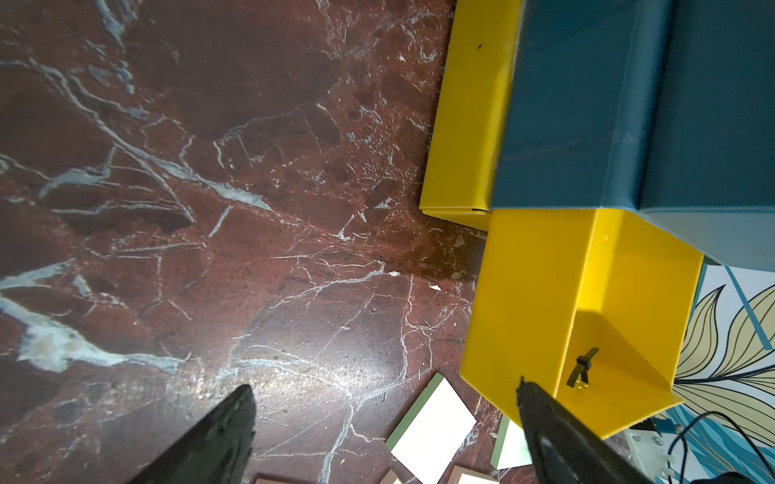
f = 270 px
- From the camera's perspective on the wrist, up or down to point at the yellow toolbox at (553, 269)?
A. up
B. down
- A
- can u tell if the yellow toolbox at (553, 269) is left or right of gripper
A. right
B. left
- A
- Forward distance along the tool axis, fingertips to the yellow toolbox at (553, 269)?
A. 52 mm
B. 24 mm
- A
